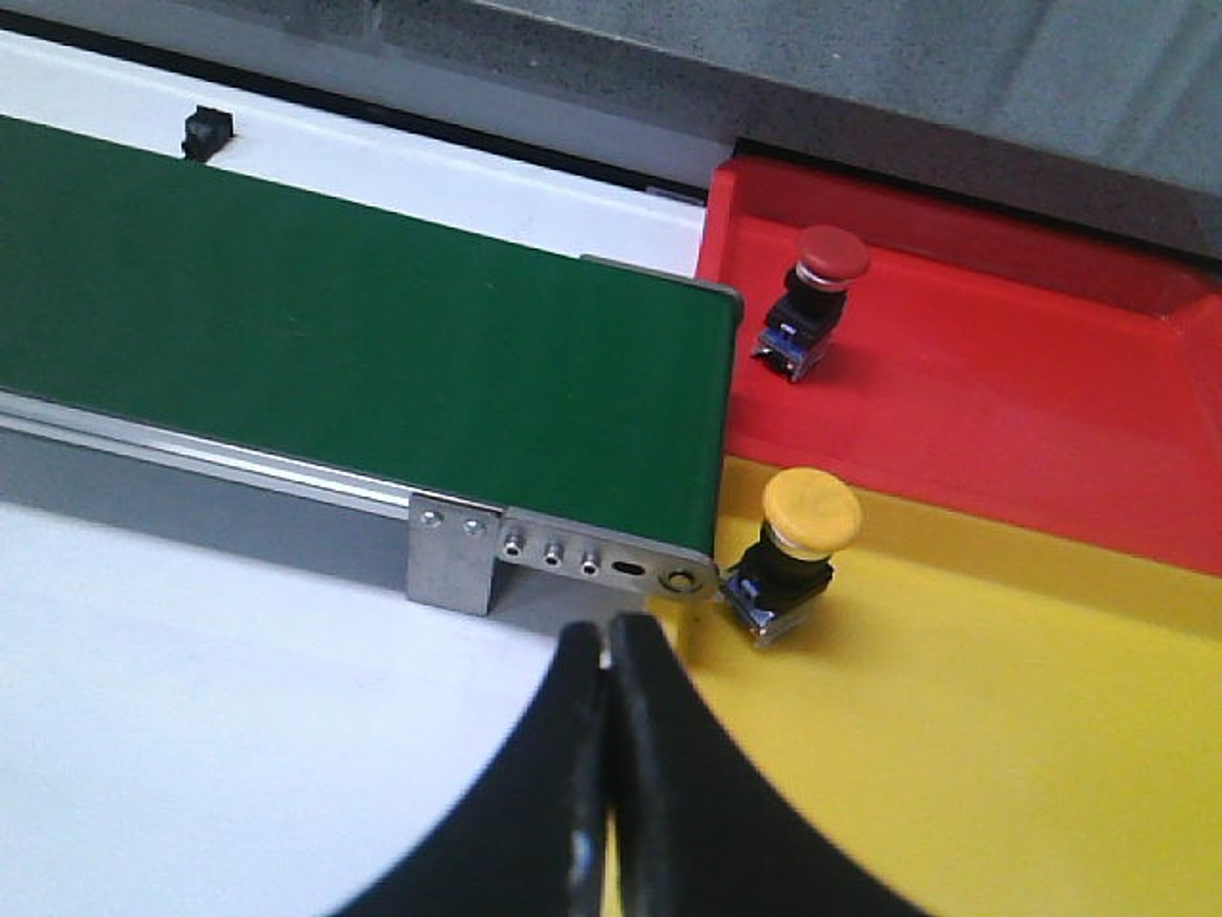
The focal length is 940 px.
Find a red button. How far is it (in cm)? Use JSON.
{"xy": [833, 253], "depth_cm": 45.7}
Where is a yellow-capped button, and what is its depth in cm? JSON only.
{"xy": [812, 511], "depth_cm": 34.7}
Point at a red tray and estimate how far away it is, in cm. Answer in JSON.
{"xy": [1020, 373], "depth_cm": 54.1}
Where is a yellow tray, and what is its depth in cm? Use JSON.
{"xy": [990, 715], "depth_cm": 39.0}
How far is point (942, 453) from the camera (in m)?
0.485
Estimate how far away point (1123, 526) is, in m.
0.472
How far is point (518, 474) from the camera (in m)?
0.345
